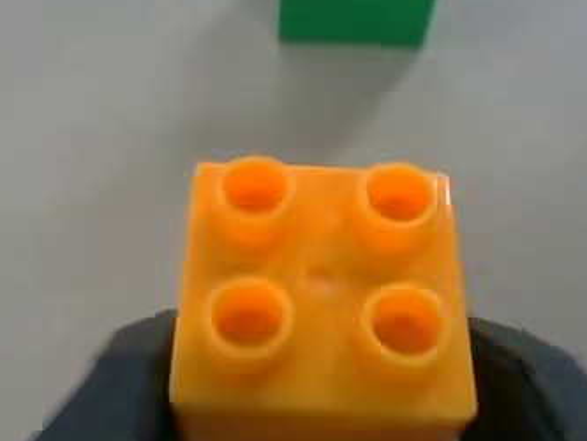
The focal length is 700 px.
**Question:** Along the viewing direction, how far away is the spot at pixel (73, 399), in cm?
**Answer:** 7.0

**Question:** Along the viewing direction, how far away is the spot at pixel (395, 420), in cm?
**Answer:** 7.3

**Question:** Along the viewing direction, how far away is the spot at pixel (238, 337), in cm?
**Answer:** 7.7

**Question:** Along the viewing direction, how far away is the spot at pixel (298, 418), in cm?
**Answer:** 7.3

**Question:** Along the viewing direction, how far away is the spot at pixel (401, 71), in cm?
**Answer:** 14.3

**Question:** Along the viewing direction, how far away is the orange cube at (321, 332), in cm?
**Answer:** 7.7

